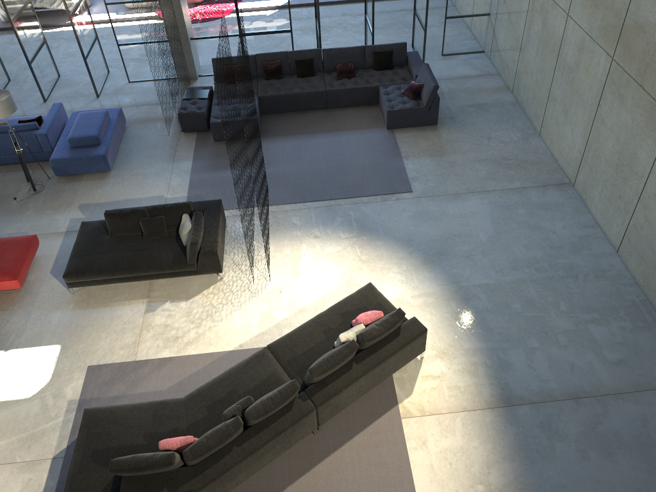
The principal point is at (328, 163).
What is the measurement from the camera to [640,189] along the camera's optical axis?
7134 mm

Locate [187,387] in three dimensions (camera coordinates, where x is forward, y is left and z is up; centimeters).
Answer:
(654, 164, -260)

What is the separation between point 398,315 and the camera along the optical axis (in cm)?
629

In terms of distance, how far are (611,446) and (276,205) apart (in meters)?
5.34

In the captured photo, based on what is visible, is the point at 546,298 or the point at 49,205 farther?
the point at 49,205

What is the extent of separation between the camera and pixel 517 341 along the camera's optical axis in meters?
6.82

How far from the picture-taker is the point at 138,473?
515cm

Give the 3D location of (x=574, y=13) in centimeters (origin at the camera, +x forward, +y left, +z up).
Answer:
(836, -367, 224)

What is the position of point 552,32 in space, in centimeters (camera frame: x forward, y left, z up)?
(914, -365, 213)

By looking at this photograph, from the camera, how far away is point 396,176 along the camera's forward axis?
9.30m

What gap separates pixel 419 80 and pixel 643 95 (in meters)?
4.21

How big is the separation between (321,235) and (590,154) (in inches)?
163

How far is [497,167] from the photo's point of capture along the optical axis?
937cm

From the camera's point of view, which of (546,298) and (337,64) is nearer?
(546,298)

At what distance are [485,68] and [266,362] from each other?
810cm

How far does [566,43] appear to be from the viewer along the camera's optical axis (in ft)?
28.6

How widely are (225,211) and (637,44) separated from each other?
243 inches

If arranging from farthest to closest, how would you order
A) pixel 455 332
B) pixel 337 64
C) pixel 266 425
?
pixel 337 64 > pixel 455 332 > pixel 266 425

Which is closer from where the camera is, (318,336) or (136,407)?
(136,407)

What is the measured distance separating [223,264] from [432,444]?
364 cm

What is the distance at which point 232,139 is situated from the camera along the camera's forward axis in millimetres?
6803

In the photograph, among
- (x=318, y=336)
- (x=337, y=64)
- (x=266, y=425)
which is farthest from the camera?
(x=337, y=64)

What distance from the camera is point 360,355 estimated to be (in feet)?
20.1
